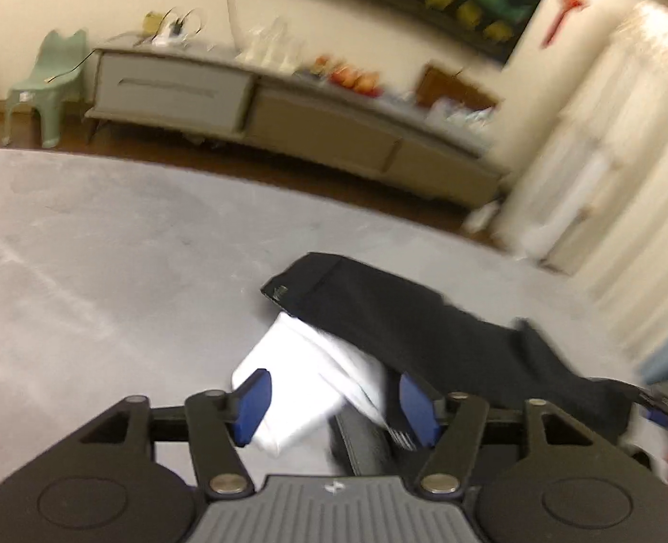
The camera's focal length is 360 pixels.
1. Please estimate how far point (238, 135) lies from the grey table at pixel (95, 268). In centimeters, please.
Best guess: 109.1 cm.
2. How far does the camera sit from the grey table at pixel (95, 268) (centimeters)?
It's 27.6 cm away.
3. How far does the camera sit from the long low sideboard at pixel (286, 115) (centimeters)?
Depth: 120.0 cm.
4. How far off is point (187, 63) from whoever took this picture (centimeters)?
About 103.1 cm.
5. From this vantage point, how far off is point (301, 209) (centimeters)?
Maybe 46.0 cm.
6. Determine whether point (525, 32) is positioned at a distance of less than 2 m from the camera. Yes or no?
Yes.
